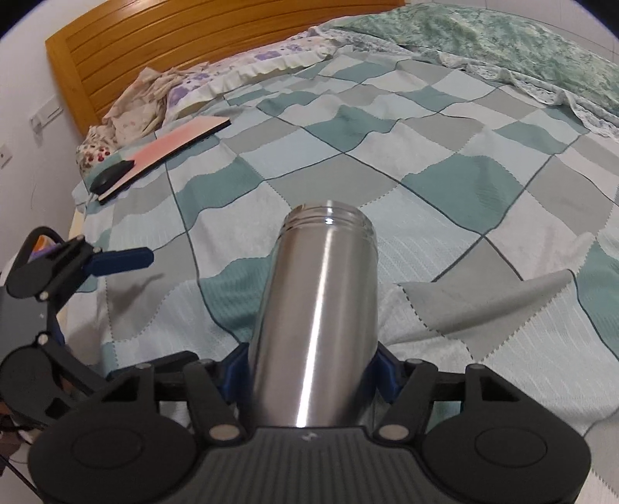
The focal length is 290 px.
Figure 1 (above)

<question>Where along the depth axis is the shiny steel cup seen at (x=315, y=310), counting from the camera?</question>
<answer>11.2 cm</answer>
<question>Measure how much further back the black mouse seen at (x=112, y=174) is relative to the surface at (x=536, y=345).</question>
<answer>28.7 cm</answer>
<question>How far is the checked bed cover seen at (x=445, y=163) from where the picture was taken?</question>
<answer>27.6 cm</answer>
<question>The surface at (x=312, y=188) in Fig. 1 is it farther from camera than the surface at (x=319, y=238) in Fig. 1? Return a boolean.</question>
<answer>true</answer>
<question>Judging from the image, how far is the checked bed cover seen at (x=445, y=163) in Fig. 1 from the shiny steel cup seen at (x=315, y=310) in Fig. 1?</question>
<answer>26.0 cm</answer>
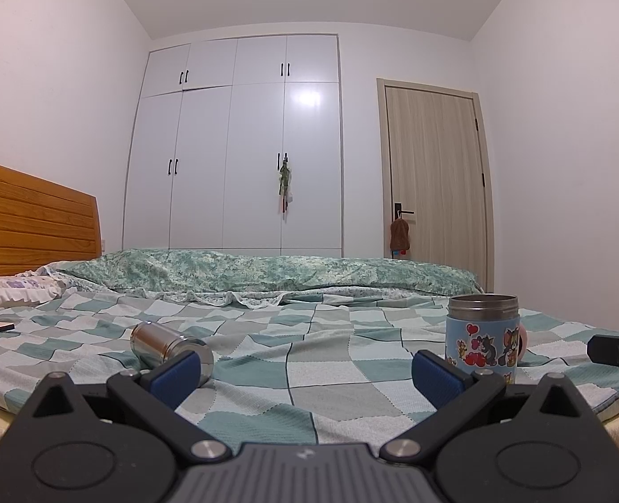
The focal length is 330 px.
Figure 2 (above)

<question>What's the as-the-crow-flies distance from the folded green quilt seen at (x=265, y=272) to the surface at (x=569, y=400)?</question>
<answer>121.4 cm</answer>
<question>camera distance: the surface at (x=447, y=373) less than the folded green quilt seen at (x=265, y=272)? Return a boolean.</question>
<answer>true</answer>
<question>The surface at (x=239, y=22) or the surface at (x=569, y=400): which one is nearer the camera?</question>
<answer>the surface at (x=569, y=400)</answer>
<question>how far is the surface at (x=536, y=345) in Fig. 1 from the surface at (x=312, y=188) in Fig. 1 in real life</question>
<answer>24.6 cm</answer>
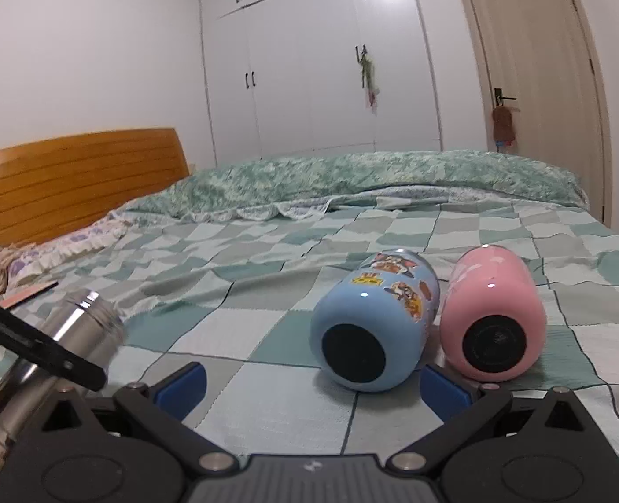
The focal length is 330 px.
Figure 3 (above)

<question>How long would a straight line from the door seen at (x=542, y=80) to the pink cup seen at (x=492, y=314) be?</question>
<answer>223.2 cm</answer>
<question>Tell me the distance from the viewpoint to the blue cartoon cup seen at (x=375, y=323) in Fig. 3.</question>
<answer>19.7 cm</answer>
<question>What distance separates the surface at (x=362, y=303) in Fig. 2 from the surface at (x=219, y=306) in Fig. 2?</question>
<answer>46.8 cm</answer>
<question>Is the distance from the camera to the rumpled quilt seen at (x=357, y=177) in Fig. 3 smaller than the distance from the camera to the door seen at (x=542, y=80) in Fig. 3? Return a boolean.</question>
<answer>true</answer>
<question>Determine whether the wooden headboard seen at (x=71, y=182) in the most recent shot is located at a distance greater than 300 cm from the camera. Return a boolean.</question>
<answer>false</answer>
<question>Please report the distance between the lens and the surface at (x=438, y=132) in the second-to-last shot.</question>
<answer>245.9 cm</answer>
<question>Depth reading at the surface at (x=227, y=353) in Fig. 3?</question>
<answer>29.4 cm</answer>
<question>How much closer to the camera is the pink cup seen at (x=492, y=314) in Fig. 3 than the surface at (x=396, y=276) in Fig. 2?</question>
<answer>101.0 cm</answer>
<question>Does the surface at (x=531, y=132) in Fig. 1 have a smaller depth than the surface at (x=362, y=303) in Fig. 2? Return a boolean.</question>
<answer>true</answer>
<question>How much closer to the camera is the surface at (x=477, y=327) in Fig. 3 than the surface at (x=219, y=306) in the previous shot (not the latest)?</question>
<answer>83.6 cm</answer>
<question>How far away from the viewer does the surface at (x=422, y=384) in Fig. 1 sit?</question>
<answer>7.6 cm</answer>
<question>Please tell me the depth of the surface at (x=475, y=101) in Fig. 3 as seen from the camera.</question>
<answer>174.7 cm</answer>
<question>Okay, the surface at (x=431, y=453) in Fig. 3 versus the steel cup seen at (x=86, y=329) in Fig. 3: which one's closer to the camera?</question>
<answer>the surface at (x=431, y=453) in Fig. 3</answer>
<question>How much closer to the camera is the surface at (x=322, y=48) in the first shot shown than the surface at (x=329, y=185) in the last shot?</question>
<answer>34.5 cm</answer>
